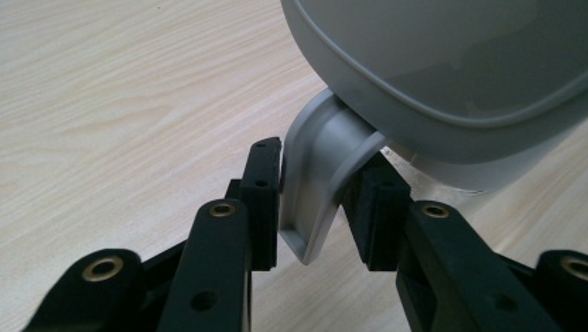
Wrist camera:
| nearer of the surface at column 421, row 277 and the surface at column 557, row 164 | The surface at column 421, row 277. |
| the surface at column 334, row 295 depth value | 141mm. |
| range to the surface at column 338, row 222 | 161mm. |
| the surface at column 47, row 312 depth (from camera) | 49mm. |
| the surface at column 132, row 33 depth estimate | 253mm. |
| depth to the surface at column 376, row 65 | 65mm. |
